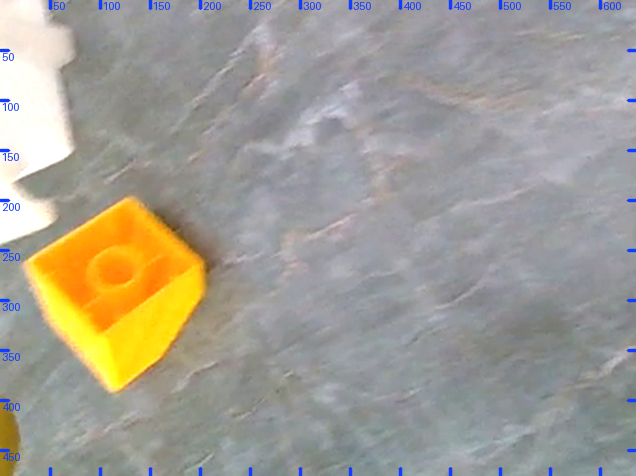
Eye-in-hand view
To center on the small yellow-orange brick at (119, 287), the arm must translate left.
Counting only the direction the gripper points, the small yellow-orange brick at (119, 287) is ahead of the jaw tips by 84 mm.
